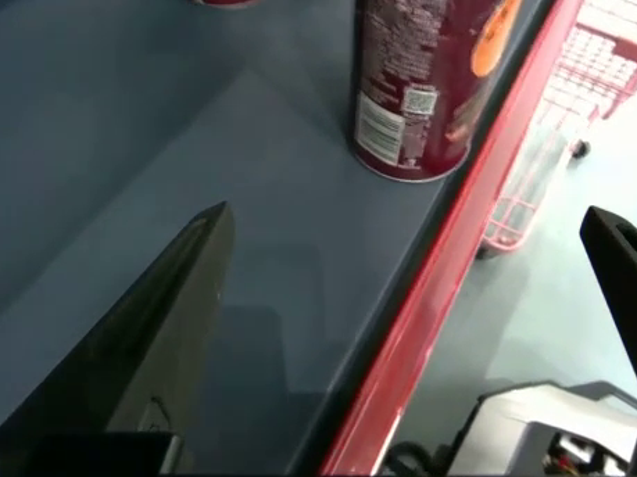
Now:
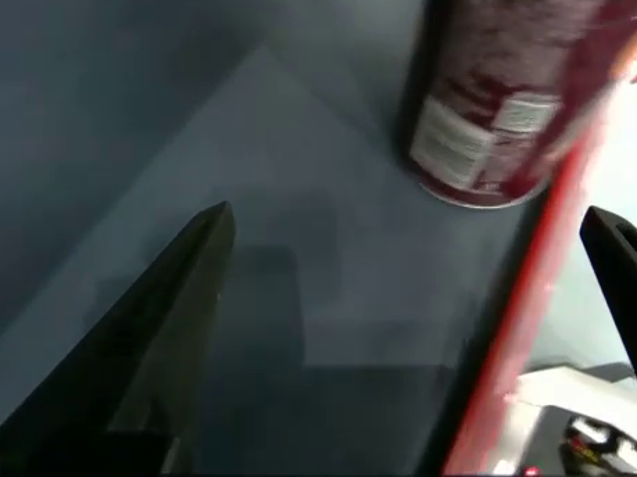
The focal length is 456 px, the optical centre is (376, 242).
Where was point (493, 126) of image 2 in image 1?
[403, 111]
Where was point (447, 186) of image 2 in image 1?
[383, 163]
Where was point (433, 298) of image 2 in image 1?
[370, 244]
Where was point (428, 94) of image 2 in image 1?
[360, 90]
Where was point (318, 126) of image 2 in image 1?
[288, 124]
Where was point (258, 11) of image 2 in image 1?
[246, 43]
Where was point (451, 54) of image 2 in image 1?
[368, 60]
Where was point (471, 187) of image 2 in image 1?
[398, 163]
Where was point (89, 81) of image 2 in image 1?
[116, 93]
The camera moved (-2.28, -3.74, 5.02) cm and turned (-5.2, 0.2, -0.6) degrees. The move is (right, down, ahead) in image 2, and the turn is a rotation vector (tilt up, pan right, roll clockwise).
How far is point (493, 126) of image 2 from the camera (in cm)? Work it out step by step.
In image 1: (403, 111)
Lens distortion: small
With the camera's turn undone = (403, 111) rotated by (5.2, -0.2, 0.6) degrees = (404, 65)
Disparity in x = 404 - 493 = -89 px
Pixels from centre = 404 - 376 = 28 px
Depth = (focal length * move right - pixels from centre * move ahead) / disparity = (456 * (-2.28) - 28 * 5.02) / (-89) = (-1039.68 - 140.56) / (-89) = -1180.24 / (-89) = 13.3 cm
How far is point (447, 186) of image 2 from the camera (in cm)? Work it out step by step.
In image 1: (383, 163)
Lens distortion: small
With the camera's turn undone = (383, 163) rotated by (5.2, -0.2, 0.6) degrees = (383, 120)
Disparity in y = 120 - 186 = -66 px
Pixels from centre = 120 - 242 = -122 px
Depth = (focal length * move down - pixels from centre * move ahead) / disparity = (456 * (-3.74) - (-122) * 5.02) / (-66) = (-1705.44 - (-612.44)) / (-66) = -1093 / (-66) = 16.6 cm
